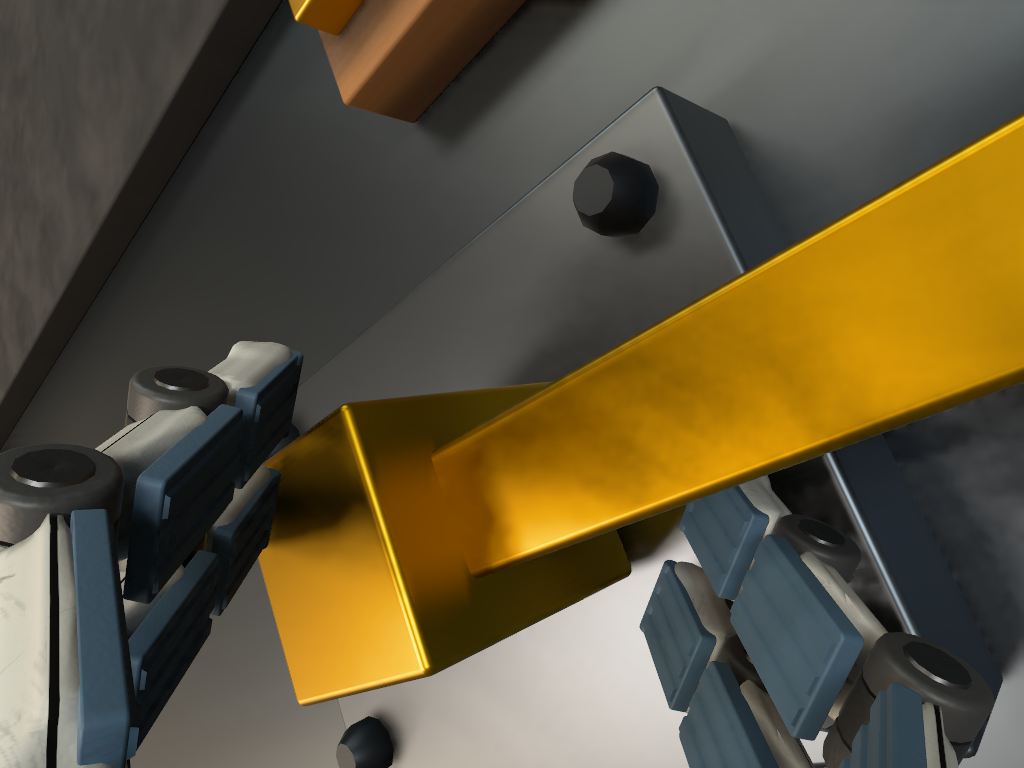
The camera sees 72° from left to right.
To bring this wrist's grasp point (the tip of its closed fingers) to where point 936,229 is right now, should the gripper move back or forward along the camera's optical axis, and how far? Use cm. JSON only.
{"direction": "back", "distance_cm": 6.2}

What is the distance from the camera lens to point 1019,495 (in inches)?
6.37

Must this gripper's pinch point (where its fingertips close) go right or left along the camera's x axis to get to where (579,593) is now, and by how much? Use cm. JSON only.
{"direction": "right", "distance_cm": 2.1}

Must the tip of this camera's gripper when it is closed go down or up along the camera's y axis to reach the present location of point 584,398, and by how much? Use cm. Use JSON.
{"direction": "up", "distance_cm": 2.7}

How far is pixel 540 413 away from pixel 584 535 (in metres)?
0.023

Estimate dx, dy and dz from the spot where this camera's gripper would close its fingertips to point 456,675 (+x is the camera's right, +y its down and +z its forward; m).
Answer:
(-0.012, 0.066, 0.087)

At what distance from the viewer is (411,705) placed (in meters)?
0.250

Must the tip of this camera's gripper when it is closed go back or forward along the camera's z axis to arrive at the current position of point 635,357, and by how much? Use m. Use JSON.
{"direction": "back", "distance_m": 0.033}

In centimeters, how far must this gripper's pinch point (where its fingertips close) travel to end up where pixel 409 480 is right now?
1.9

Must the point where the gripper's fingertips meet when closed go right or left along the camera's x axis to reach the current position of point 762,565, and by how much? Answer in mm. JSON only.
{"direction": "right", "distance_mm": 49}

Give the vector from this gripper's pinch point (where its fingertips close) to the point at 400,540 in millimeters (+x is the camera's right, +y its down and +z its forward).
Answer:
(-15, 0, -13)

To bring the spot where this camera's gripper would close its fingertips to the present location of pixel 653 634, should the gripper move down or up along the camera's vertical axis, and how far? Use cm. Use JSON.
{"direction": "down", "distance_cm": 2.7}

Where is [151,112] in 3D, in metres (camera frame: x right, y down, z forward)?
(-0.199, -0.150, 0.391)

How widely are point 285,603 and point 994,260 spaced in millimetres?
145

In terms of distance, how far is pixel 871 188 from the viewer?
0.584 ft

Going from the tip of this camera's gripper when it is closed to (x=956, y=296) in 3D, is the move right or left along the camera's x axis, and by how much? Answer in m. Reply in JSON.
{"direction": "right", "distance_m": 0.059}

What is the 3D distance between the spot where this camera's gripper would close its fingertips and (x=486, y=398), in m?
0.033

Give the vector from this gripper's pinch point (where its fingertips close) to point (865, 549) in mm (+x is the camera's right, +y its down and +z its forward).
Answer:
(80, 4, 0)

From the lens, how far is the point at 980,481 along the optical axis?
16.7 centimetres
